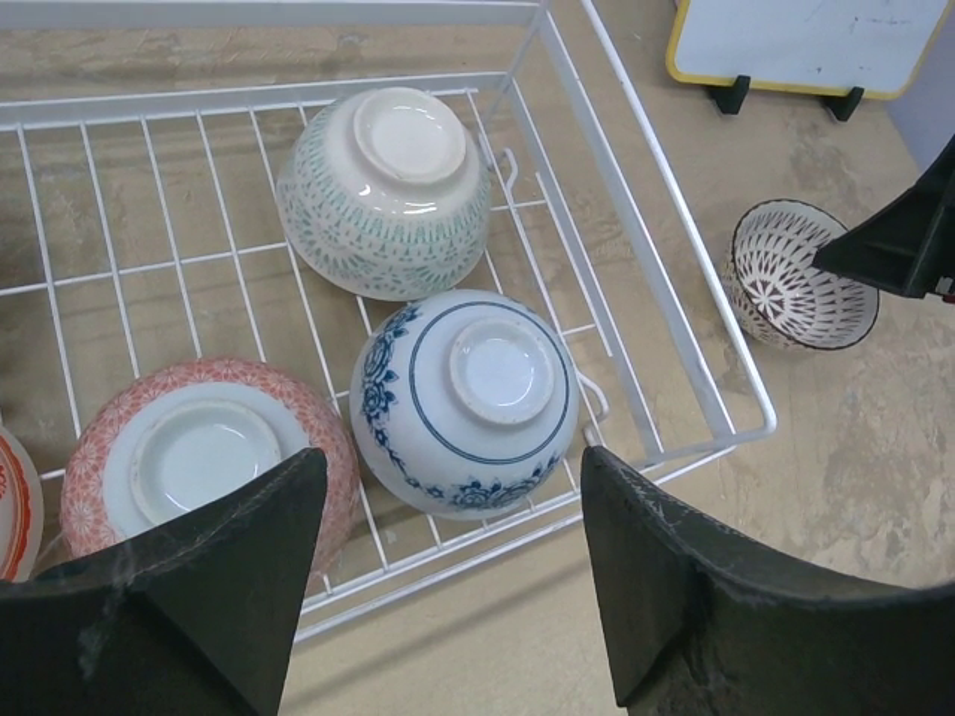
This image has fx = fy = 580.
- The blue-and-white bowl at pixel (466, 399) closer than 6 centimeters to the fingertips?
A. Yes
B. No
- B
